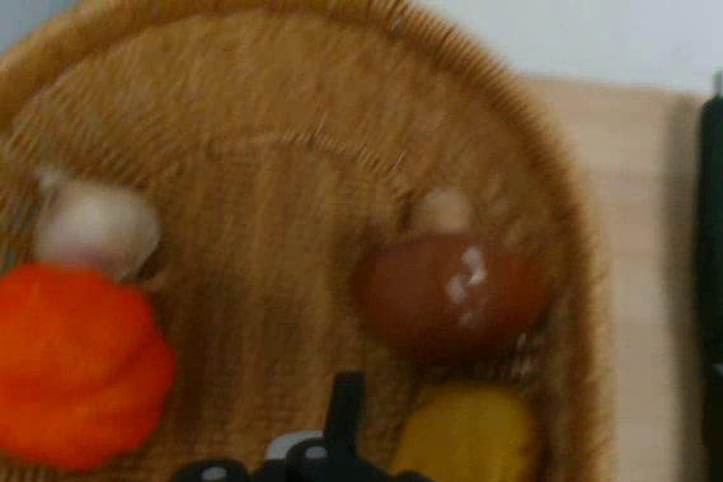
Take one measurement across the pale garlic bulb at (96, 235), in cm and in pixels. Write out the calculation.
Physical size ≈ 3.6 cm
Edge pixels: (90, 268), (108, 184)
Size in pixels = √((108 - 90)² + (268 - 184)²) = 86 px
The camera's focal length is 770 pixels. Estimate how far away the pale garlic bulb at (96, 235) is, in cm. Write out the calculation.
Depth = focal length · physical size / size in pixels = 770 · 3.6 / 86 = 32.2 cm
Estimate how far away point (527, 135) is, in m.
0.311
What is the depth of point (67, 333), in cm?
28.1
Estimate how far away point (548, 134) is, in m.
0.303
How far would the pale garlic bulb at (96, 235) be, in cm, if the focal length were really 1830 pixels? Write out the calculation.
Depth = focal length · physical size / size in pixels = 1830 · 3.6 / 86 = 76.6 cm
